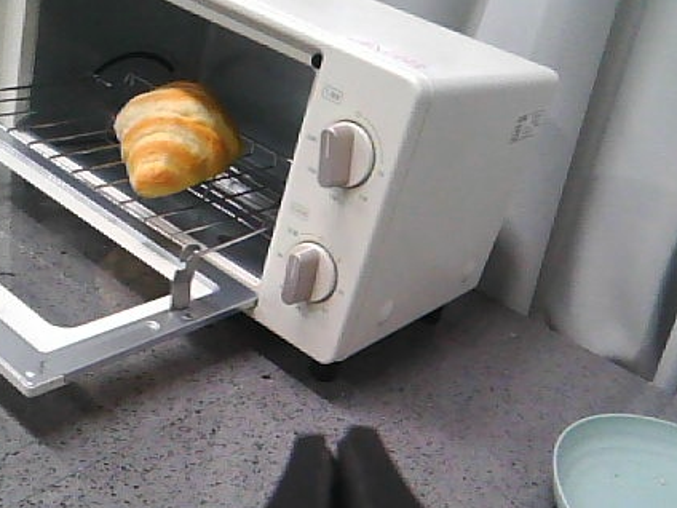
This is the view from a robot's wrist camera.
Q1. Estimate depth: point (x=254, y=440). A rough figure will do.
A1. Close to 43 centimetres.

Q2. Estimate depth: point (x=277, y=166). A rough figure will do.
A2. Close to 68 centimetres.

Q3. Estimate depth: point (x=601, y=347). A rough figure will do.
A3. Close to 69 centimetres.

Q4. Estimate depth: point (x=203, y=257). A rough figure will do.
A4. Close to 52 centimetres.

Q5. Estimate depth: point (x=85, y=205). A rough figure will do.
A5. Close to 54 centimetres.

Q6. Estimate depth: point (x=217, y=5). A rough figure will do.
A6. Close to 47 centimetres.

